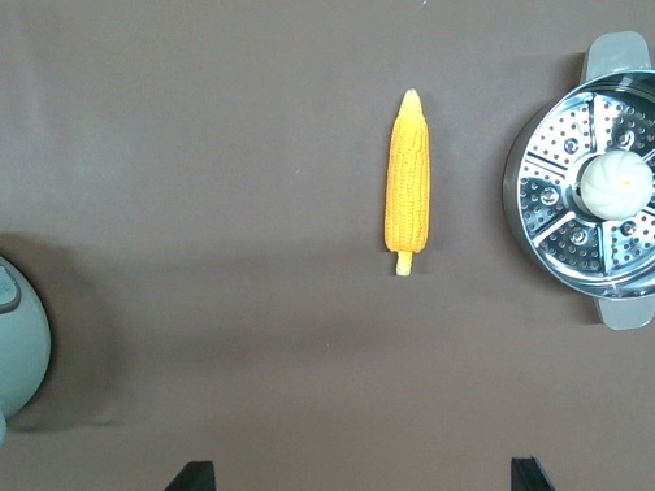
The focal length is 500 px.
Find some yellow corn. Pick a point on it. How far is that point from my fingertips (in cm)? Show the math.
Where the fingertips would meet: pixel (364, 466), depth ≈ 16.4 cm
Yellow corn: pixel (408, 174), depth ≈ 55.2 cm
Ahead = object depth - fingertip depth = 55.2 - 16.4 = 38.8 cm
Right of the fingertips ≈ 2.2 cm
Down from the fingertips ≈ -18.0 cm
Total distance = sqrt(ahead^2 + right^2 + down^2) = sqrt(38.8^2 + 2.2^2 + (-18.0)^2) = 42.8 cm
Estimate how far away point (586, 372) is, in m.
0.64
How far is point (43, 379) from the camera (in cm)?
64.6
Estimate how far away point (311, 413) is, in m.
0.66
